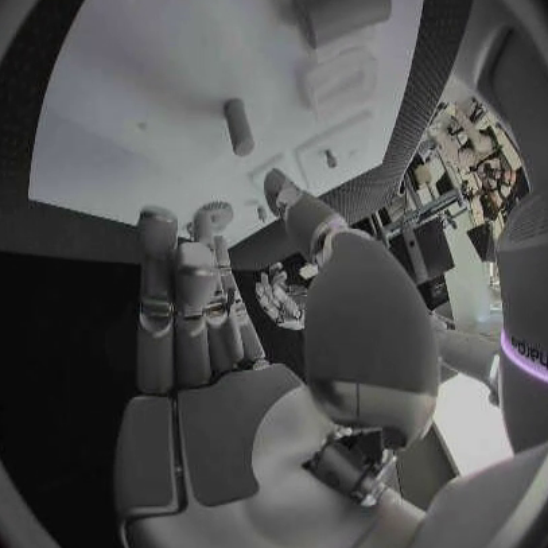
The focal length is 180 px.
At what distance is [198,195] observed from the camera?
21.6cm

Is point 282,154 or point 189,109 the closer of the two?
point 189,109

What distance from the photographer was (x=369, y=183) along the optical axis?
0.39 metres

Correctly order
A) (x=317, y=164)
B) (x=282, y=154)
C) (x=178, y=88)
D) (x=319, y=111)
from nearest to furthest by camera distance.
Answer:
(x=178, y=88), (x=319, y=111), (x=282, y=154), (x=317, y=164)

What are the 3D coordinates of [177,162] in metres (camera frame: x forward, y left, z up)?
(0.154, 0.098, 0.090)

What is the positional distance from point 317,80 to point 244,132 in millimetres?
87

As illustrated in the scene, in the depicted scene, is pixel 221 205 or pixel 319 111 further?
pixel 221 205

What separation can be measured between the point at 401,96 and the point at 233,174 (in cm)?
23.8

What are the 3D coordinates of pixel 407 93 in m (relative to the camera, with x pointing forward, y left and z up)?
(0.153, -0.179, 0.188)

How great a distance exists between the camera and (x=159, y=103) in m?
0.10

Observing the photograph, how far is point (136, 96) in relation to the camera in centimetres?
8.1

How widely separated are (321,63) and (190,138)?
128mm

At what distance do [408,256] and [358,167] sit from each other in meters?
1.10

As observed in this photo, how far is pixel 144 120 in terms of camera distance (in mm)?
100

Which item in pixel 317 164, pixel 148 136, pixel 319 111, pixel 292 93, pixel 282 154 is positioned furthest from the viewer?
pixel 317 164

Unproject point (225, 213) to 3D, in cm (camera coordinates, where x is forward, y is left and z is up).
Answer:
(26.2, 7.3, 7.3)

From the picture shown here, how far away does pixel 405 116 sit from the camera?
0.20 metres

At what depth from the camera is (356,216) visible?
2.009ft

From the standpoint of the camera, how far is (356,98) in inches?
5.91

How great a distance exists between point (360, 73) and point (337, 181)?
0.20m

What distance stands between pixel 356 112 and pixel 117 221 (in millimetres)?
333

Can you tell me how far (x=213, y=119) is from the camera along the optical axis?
0.429 feet

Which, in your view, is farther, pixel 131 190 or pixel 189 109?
pixel 131 190
